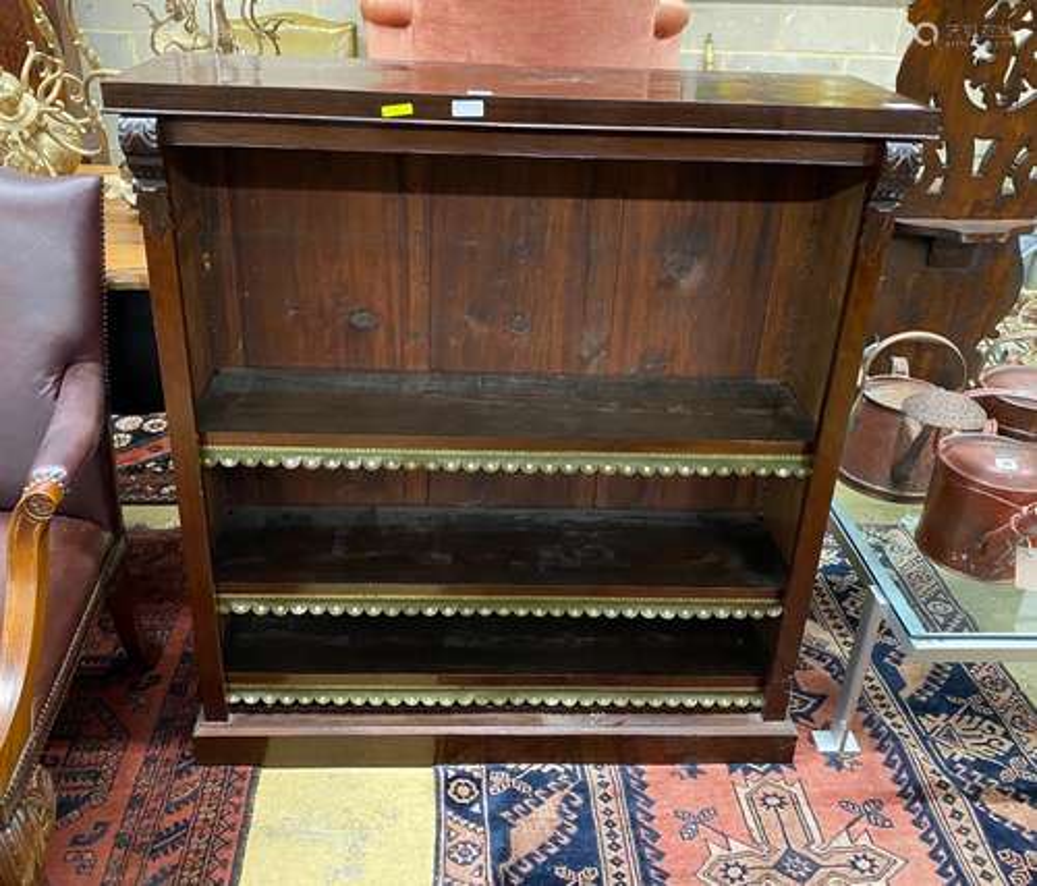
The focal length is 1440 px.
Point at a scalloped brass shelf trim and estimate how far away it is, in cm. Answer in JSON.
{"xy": [509, 461], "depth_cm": 222.2}
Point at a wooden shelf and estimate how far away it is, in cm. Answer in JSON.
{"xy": [500, 411], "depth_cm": 229.4}
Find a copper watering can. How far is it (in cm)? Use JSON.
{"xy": [903, 422], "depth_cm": 253.5}
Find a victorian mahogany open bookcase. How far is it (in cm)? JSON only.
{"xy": [502, 393], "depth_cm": 235.5}
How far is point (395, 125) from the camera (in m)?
1.964
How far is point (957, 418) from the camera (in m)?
2.485
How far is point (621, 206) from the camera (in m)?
2.267
